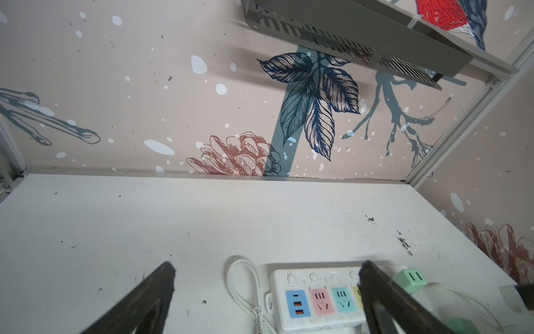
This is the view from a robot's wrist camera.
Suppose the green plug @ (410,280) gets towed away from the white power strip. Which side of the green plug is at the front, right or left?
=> right
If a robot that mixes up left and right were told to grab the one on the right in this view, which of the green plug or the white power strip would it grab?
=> the white power strip
